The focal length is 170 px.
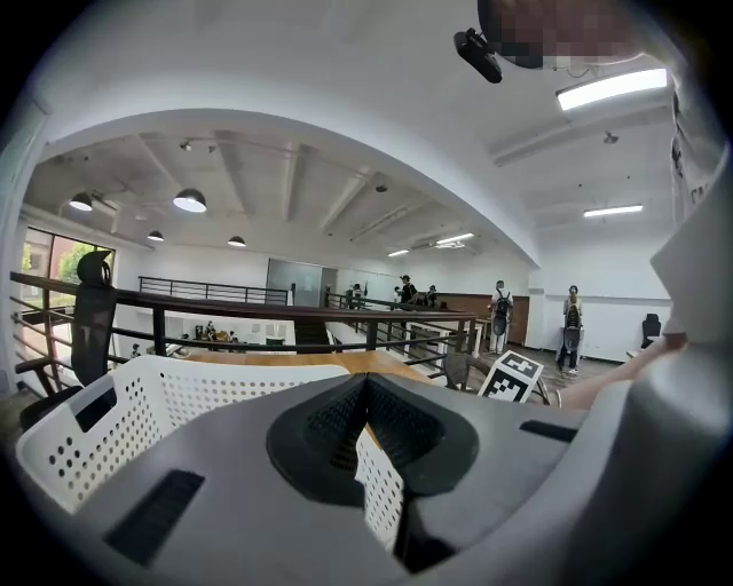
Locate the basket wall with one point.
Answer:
[172, 401]

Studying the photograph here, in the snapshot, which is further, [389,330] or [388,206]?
[388,206]

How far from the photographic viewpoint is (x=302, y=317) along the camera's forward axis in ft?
3.039

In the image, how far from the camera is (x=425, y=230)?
5309 millimetres

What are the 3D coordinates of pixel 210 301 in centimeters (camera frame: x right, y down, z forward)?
(-80.1, 6.2, 71.9)

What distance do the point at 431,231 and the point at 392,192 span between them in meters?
2.179

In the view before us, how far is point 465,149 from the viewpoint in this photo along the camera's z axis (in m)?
1.708

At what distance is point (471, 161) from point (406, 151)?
4.308 ft

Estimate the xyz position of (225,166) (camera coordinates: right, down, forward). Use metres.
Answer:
(-3.029, -2.680, 2.640)

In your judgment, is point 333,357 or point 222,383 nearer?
point 222,383

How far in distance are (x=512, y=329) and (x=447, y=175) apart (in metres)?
4.739

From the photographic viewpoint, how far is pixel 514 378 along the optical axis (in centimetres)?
17.7

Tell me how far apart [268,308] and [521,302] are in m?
5.669

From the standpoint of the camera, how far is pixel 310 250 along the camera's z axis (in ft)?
20.276

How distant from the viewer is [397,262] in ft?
21.289

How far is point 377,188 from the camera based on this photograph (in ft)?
8.730

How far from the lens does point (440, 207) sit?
392.8 cm

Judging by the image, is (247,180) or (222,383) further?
(247,180)
